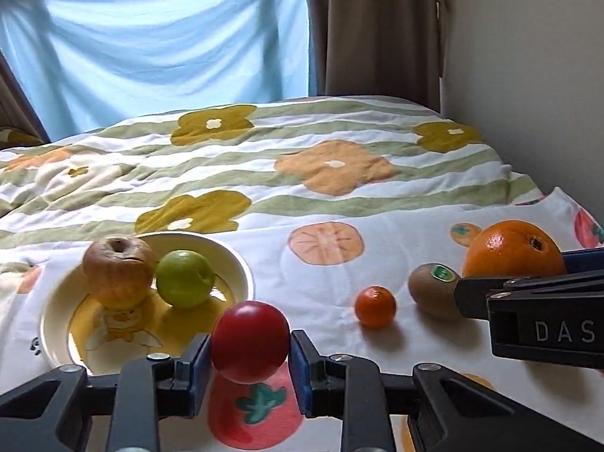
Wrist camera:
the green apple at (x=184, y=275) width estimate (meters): 0.052
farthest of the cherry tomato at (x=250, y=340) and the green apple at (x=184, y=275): green apple
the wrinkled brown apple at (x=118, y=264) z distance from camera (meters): 0.338
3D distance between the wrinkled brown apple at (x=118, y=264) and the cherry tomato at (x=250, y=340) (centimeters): 22.3
